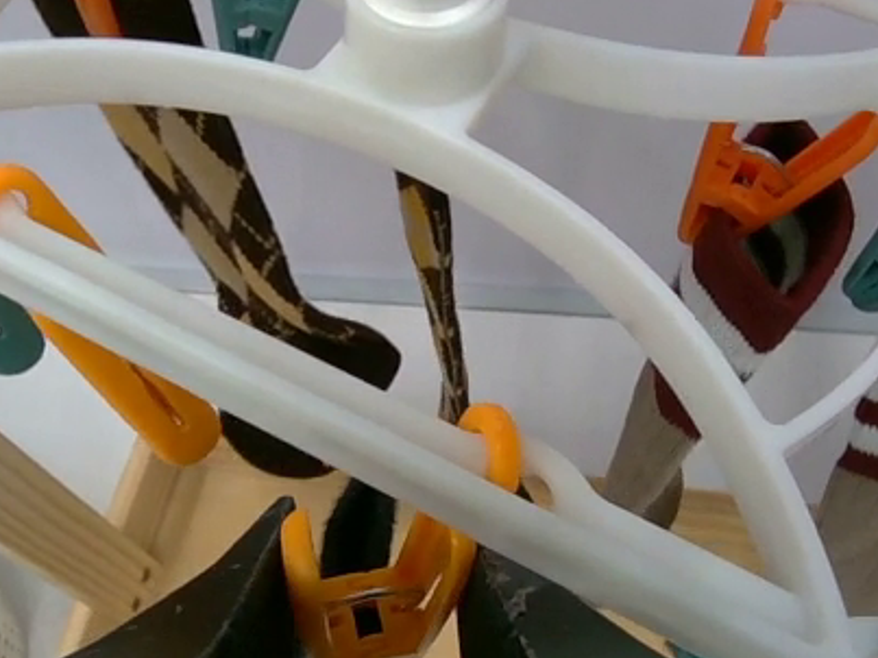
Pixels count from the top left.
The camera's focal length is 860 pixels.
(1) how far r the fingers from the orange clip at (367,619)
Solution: ~3.0 cm
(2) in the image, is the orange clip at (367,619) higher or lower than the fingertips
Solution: lower
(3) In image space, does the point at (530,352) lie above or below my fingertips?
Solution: above
